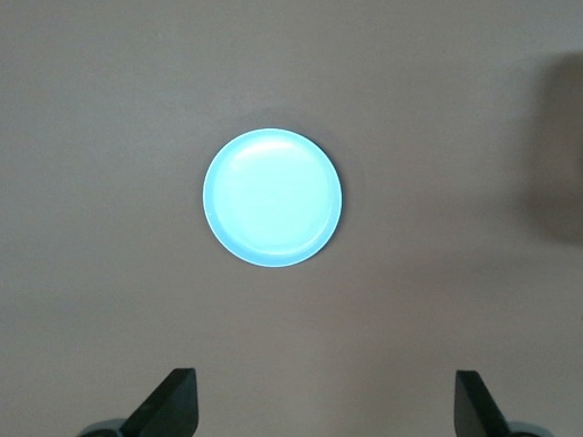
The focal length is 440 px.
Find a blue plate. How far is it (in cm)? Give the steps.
Pixel: (273, 192)
Endpoints: (203, 197), (341, 197)
Size in pixels = 341 - 203 = 138 px
Actual size ≈ 18.6 cm
Distance = focal length × actual size / size in pixels = 440 × 18.6 / 138 = 59.3 cm
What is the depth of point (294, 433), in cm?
66.2
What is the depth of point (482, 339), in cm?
63.6
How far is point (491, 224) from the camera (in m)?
0.606
